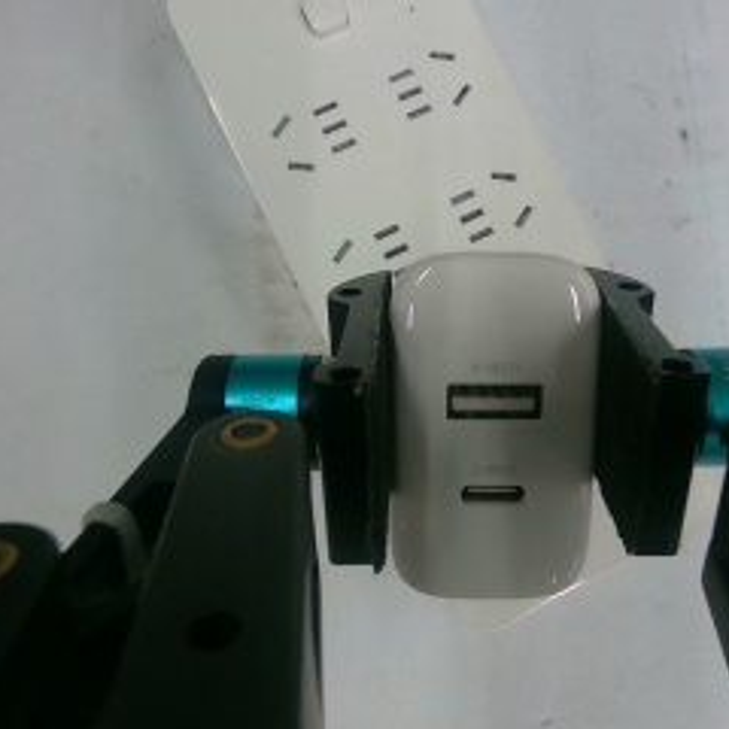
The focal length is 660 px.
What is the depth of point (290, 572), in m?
0.054
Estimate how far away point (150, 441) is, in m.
0.214
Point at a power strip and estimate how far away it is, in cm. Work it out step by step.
Pixel: (402, 174)
Edge pixels: (255, 195), (507, 74)
Size in pixels = √((507 - 255)² + (195 - 74)²) = 280 px
Physical size ≈ 8.5 cm
Depth = focal length · physical size / size in pixels = 660 · 8.5 / 280 = 20.0 cm
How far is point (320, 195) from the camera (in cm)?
19.6
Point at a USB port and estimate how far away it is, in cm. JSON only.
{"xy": [478, 402], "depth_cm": 9.1}
